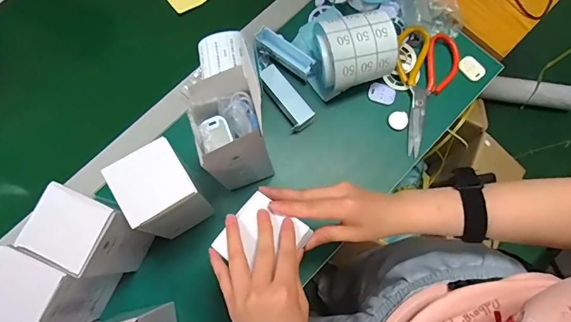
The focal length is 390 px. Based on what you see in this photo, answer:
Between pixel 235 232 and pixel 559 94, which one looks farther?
pixel 559 94

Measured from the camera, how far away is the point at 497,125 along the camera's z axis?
1702 mm

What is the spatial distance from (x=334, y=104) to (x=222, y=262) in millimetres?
317

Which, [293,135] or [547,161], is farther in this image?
[547,161]

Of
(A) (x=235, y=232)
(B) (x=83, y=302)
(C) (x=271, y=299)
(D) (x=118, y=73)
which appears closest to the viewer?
(C) (x=271, y=299)

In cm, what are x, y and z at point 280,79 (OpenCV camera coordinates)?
(-0.8, -12.0, 57.8)

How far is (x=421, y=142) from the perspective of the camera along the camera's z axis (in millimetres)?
585

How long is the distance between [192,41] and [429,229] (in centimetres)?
101.9

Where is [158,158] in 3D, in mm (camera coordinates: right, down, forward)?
(-128, -2, 396)

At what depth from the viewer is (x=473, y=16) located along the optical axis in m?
0.63

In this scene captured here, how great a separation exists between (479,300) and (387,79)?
0.38 m

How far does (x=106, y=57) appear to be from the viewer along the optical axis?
1.20m

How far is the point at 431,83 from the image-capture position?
23.95 inches

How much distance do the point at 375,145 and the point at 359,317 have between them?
24.8 centimetres

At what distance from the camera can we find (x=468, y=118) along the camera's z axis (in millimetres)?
928

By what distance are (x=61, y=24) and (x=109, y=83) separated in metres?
0.20

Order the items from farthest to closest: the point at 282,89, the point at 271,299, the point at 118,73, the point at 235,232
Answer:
the point at 118,73
the point at 282,89
the point at 235,232
the point at 271,299

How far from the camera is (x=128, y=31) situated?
1188 mm

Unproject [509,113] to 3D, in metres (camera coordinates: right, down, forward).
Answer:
(0.933, -0.199, 1.628)

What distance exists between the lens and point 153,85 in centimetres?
125.6

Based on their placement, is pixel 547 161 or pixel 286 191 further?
pixel 547 161

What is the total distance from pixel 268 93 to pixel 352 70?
0.13 m

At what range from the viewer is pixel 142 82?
49.22 inches
